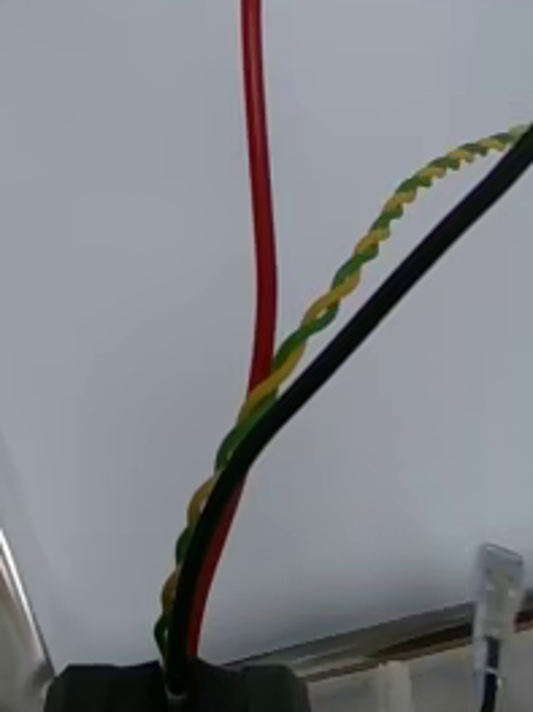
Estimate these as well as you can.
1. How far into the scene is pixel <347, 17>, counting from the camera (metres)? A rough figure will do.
about 0.24 metres
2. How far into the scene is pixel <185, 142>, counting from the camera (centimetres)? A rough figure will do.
about 25 centimetres
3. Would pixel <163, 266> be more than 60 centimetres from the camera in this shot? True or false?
false
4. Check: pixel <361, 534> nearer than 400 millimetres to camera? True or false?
true
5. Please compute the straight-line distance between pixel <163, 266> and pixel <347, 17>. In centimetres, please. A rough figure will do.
about 7 centimetres
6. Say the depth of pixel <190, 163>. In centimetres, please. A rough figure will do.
about 25 centimetres
